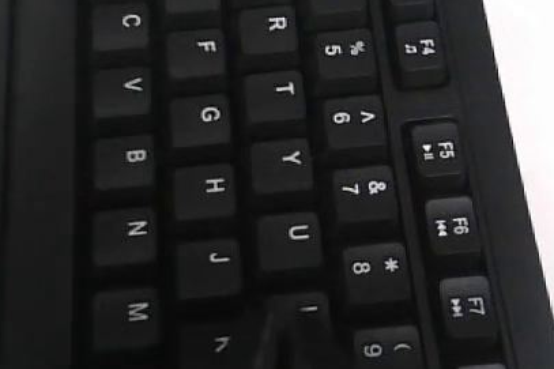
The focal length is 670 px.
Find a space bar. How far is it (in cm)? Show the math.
Position in the image: (38, 234)
Endpoints: (7, 208), (72, 210)
Span in the image = √((72 - 7)² + (210 - 208)²) = 65 px
True span ≈ 1.6 cm
Depth = focal length × true span / span in the image = 670 × 1.6 / 65 = 16.5 cm
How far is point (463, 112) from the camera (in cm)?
16.5
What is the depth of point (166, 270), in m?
0.153
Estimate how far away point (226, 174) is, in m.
0.159
